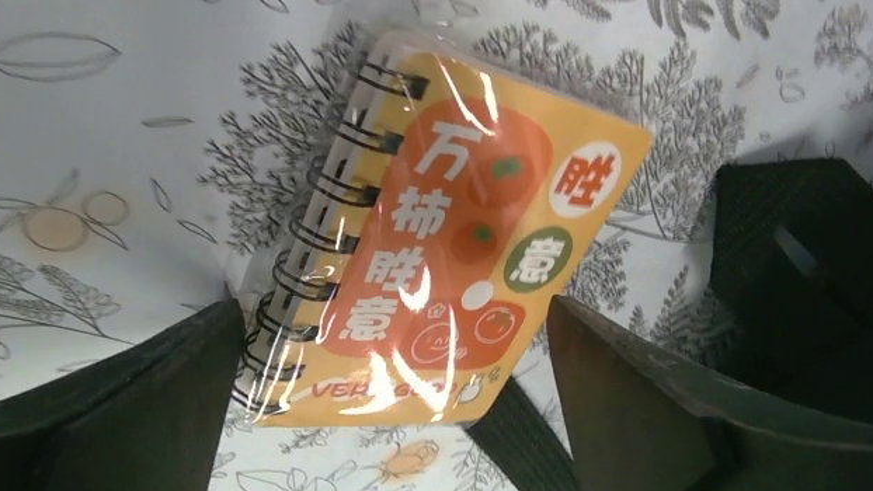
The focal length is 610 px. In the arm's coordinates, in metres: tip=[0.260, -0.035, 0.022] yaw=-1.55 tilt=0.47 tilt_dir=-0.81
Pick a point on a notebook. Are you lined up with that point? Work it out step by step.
Notebook: at (469, 181)
Going straight down, the gripper lands at: (391, 306)
Error right in the image ~ 0.020 m
Error up in the image ~ 0.032 m
Image right, in the arm's axes = (cos(yaw), sin(yaw)) = (cos(-1.55), sin(-1.55)) = (0.021, -1.000)
Image up, in the arm's axes = (-sin(yaw), cos(yaw)) = (1.000, 0.021)
Move = error right * image right + error up * image up = 0.020 * (0.021, -1.000) + 0.032 * (1.000, 0.021) = (0.032, -0.019) m
Goal = tip + move = (0.260, -0.035) + (0.032, -0.019) = (0.292, -0.054) m
Length of the move = sqrt(0.032**2 + (-0.019)**2) = 0.037 m
Lined up (within 0.02 m)? 0.037 >= 0.02, so no
